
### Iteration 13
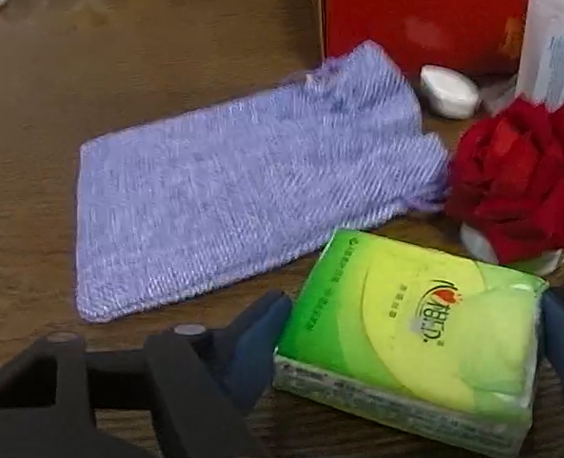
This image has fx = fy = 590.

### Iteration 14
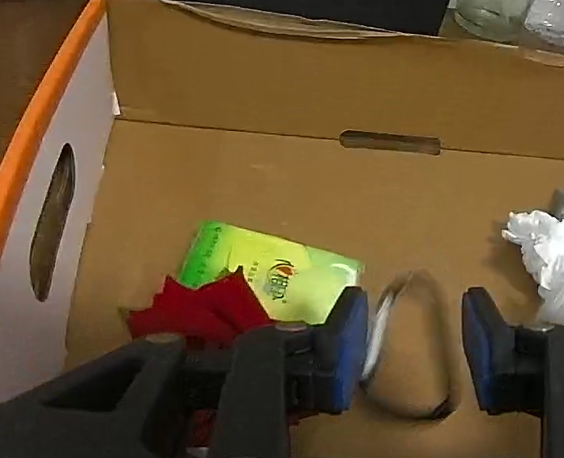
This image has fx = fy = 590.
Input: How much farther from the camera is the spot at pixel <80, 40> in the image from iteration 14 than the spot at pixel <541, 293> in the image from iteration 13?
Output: 9.0 centimeters
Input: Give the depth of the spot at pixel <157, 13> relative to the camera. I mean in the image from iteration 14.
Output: 26.7 centimeters
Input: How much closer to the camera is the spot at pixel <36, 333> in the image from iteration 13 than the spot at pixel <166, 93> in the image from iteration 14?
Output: 10.9 centimeters
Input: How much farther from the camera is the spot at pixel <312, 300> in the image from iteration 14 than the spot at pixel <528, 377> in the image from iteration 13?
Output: 9.0 centimeters
